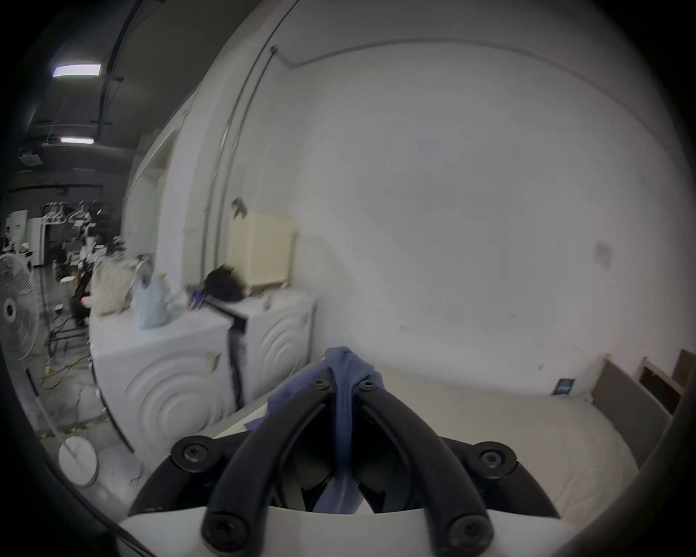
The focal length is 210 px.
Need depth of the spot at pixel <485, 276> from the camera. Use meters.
approximately 1.012 metres
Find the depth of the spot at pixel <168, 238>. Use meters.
approximately 1.319 metres
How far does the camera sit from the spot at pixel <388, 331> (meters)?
approximately 1.280 metres
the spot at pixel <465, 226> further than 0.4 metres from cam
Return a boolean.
true
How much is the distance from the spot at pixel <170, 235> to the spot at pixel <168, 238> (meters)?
approximately 0.060 metres
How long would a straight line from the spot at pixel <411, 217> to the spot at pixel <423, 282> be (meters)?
approximately 0.399 metres
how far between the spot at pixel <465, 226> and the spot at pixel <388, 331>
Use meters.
approximately 0.800 metres
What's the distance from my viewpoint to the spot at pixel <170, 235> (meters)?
approximately 1.297 metres
